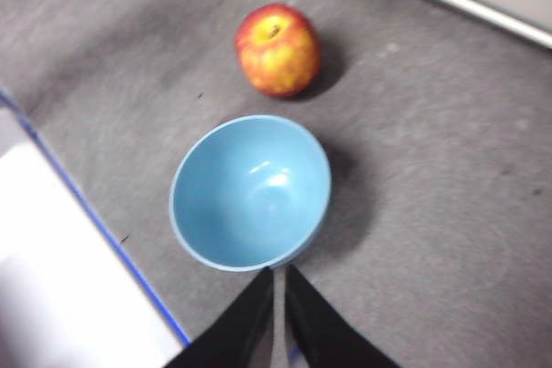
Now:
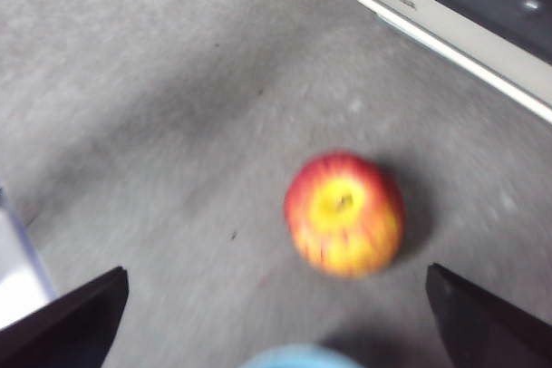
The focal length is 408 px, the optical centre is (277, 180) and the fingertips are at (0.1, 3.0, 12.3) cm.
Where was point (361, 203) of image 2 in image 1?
[285, 27]
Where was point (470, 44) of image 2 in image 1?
out of view
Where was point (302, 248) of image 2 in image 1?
[247, 64]
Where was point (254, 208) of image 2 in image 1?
[215, 77]
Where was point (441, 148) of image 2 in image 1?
[349, 21]
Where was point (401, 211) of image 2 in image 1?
[314, 36]
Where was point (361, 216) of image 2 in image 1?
[285, 33]
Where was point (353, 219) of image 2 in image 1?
[280, 36]
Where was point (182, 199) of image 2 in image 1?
[159, 78]
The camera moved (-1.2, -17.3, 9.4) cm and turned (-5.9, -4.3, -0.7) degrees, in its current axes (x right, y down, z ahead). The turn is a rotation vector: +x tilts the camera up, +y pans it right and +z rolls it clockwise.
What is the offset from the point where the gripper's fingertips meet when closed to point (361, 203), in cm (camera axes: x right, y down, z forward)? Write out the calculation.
Match in image 1: (285, 27)
Lens distortion: small
Without the rotation = (285, 27) rotated by (5.9, 4.3, 0.7) degrees = (319, -24)
Disparity in y = -24 - 203 = -227 px
Pixels from centre = -24 - 180 = -204 px
Depth = (focal length * move down - pixels from centre * move ahead) / disparity = (408 * (-17.3) - (-204) * 9.4) / (-227) = (-7058.4 - (-1917.6)) / (-227) = -5140.8 / (-227) = 22.6 cm
Right of the camera = (x - centre x) * depth / focal length = (361 - 277) * 22.6 / 408 = 4.7 cm
Down from the camera = (y - centre y) * depth / focal length = (203 - 180) * 22.6 / 408 = 1.3 cm
From the fingertips = (right, down, depth) - fingertips = (4.7, 1.3, 22.6) - (0.1, 3.0, 12.3) = (4.6, -1.7, 10.3) cm
Would the fingertips close on that exact spot? no
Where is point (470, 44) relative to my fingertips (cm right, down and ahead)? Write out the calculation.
Match in image 1: out of view, so can't triangulate
Depth by eye ≈ 25.4 cm
Right of the camera = (x - centre x) * depth / focal length = (470 - 277) * 25.4 / 408 = 12.0 cm
Down from the camera = (y - centre y) * depth / focal length = (44 - 180) * 25.4 / 408 = -8.5 cm
From the fingertips = (right, down, depth) - fingertips = (12.0, -8.5, 25.4) - (0.1, 3.0, 12.3) = (11.9, -11.5, 13.1) cm
Would the fingertips close on that exact spot? no
